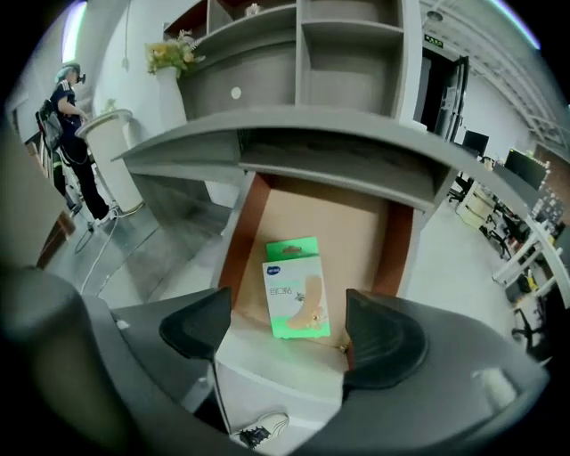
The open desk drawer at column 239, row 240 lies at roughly 164 mm from the camera.
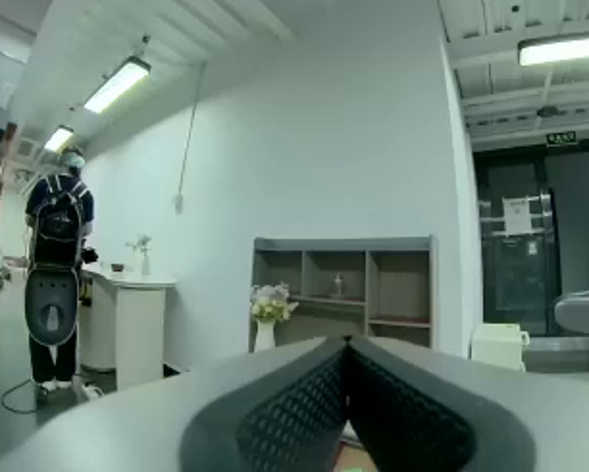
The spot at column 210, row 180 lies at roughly 1984 mm from the camera.
